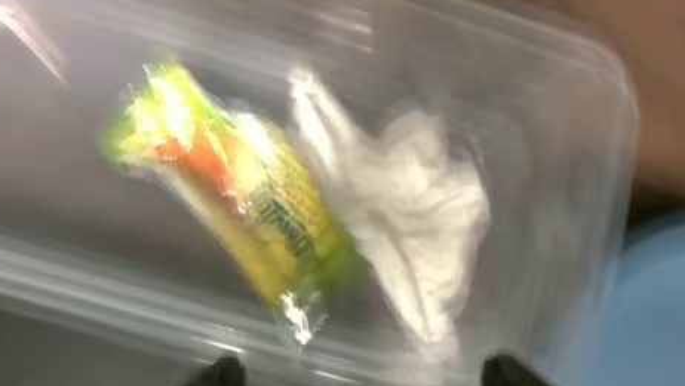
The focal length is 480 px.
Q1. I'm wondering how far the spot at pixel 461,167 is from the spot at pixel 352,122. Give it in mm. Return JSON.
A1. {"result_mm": 63}

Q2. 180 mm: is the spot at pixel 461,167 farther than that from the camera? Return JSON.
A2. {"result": true}

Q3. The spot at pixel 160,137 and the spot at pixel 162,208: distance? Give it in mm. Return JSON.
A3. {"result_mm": 39}

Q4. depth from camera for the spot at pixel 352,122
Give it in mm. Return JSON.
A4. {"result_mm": 260}

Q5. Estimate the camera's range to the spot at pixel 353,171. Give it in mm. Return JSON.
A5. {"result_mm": 248}

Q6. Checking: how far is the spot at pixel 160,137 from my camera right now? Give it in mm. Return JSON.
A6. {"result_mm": 230}

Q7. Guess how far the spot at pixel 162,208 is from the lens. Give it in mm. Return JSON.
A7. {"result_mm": 248}

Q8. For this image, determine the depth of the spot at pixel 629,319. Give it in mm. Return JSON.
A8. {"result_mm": 255}

